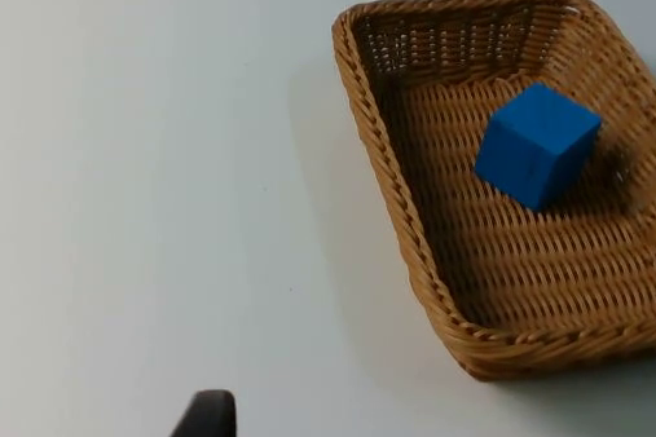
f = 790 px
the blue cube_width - 6.9cm
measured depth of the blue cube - 48.2cm
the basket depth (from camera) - 47.7cm
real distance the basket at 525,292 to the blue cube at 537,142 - 9.1cm
